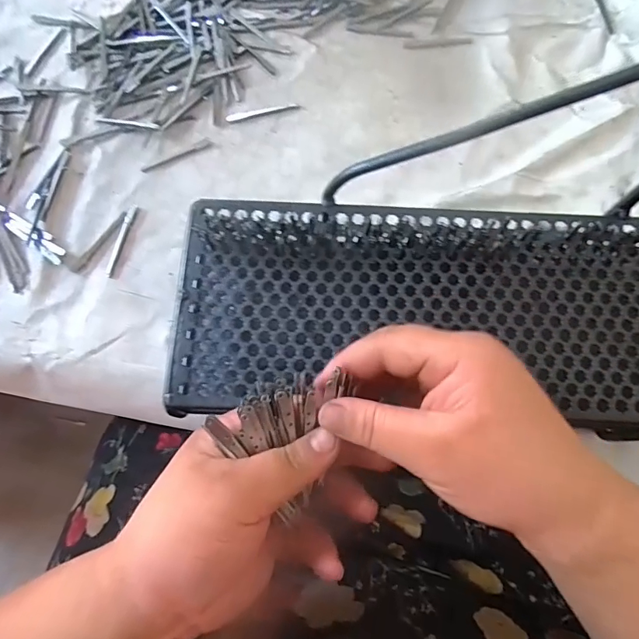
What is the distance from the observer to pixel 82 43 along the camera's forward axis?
439 mm

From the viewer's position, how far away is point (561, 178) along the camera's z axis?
0.398 m

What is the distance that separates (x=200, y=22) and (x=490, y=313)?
15.59 inches

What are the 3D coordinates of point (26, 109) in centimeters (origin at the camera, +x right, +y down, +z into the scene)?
(-27.3, -19.5, 41.6)

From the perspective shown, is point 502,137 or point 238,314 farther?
point 502,137

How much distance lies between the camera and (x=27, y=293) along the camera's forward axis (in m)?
0.369

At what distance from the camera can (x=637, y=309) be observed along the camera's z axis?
0.298 m

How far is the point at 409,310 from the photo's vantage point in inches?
11.65

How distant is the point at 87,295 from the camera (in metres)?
0.370

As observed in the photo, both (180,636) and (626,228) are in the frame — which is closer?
(180,636)

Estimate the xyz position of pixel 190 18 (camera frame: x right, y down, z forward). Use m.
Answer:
(-0.127, -0.297, 0.440)

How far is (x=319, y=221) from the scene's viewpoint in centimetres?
31.4

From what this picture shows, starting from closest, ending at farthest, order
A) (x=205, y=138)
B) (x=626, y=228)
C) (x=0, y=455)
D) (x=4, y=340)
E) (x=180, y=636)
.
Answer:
(x=180, y=636) < (x=626, y=228) < (x=4, y=340) < (x=205, y=138) < (x=0, y=455)

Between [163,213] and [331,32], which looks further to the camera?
[331,32]

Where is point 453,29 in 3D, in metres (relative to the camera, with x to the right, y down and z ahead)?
(0.132, -0.286, 0.439)

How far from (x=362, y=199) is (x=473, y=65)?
182mm

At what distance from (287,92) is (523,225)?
0.254 m

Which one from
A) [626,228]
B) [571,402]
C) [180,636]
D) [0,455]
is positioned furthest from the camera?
[0,455]

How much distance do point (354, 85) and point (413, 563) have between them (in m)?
0.414

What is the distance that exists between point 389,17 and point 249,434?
0.436 metres

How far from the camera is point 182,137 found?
0.412 meters

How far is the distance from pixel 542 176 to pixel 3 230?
0.471m

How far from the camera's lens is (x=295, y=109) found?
1.371ft
